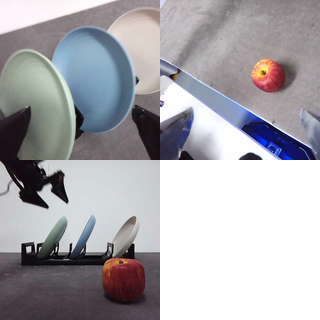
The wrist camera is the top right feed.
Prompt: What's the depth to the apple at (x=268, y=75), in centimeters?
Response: 32.0 cm

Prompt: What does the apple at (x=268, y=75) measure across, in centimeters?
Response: 7.4 cm

